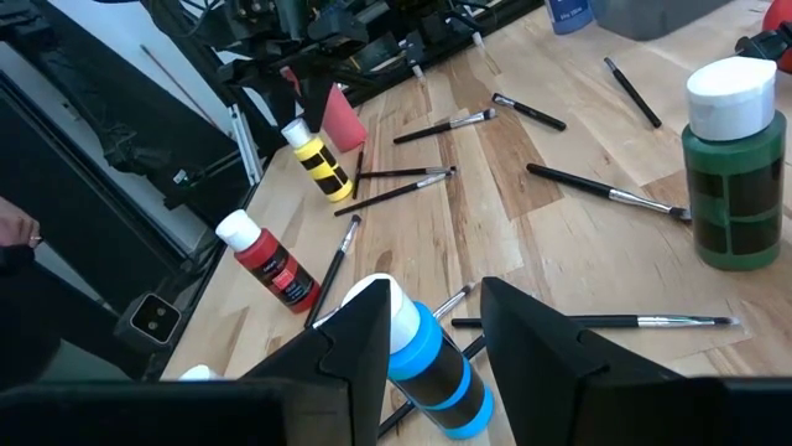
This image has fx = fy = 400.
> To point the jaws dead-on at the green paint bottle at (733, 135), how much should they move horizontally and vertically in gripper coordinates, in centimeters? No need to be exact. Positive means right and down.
[12, -3]
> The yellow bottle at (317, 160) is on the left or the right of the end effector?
left
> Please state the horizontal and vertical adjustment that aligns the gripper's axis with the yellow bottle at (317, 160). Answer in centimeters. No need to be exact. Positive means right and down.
[-11, 4]
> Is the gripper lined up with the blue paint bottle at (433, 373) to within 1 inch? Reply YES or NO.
NO.
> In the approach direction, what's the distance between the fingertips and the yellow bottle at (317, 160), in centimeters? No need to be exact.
35
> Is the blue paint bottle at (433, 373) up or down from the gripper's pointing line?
down
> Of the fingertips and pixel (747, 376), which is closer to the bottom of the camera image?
Pixel (747, 376).
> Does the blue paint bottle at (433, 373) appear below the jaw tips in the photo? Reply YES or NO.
YES.
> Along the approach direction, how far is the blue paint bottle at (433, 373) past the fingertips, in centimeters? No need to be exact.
4
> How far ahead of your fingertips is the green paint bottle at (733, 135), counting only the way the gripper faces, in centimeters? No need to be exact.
6
